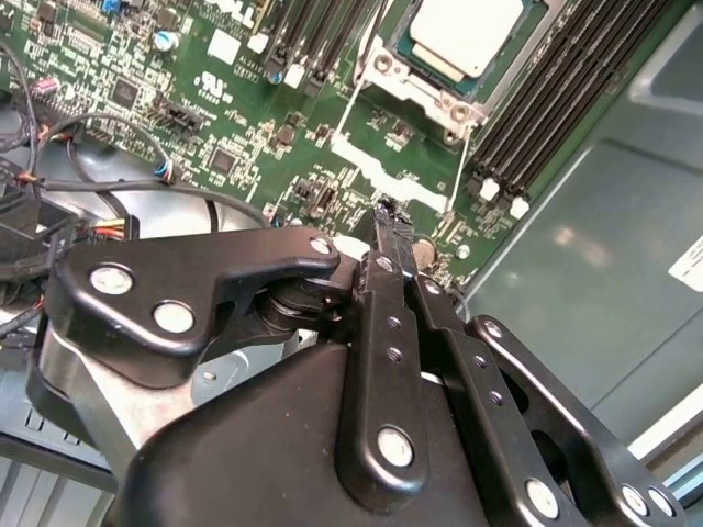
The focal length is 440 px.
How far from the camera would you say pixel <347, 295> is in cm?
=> 12 centimetres
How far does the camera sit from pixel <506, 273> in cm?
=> 24 centimetres
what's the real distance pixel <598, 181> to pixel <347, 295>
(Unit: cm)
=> 16 centimetres
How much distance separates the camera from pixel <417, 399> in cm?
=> 8 centimetres
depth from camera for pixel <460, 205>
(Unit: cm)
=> 25 centimetres
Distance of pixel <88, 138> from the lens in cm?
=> 25 centimetres
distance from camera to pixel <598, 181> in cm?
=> 21 centimetres
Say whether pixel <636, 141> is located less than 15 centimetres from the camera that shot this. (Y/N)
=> N
